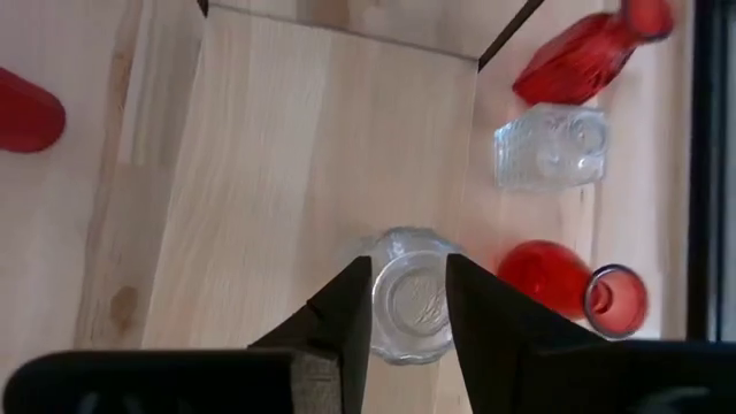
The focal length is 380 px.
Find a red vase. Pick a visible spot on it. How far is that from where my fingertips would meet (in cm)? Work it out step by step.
Where the fingertips would meet: pixel (411, 270), depth ~ 10.9 cm
Red vase: pixel (581, 59), depth ~ 26.6 cm
Ahead = object depth - fingertip depth = 26.6 - 10.9 = 15.7 cm
Right of the fingertips ~ 13.8 cm
Down from the fingertips ~ -12.4 cm
Distance = sqrt(ahead**2 + right**2 + down**2) = sqrt(15.7**2 + 13.8**2 + (-12.4)**2) = 24.3 cm
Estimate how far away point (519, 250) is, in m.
0.297
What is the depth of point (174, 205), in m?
0.244
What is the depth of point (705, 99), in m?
0.348
